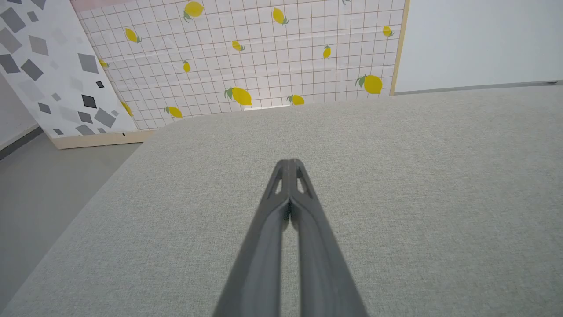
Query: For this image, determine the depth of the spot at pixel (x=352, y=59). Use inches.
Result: 33.4 inches.
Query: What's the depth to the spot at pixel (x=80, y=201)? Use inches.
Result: 32.1 inches.
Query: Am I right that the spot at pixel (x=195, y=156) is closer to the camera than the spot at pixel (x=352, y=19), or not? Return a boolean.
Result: True
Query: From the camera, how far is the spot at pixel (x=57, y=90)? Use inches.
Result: 36.3 inches.
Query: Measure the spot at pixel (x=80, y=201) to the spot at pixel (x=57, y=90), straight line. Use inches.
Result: 21.0 inches.
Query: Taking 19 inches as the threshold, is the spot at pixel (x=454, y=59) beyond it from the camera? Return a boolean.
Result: True
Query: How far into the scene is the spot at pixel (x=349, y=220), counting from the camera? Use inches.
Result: 8.6 inches.
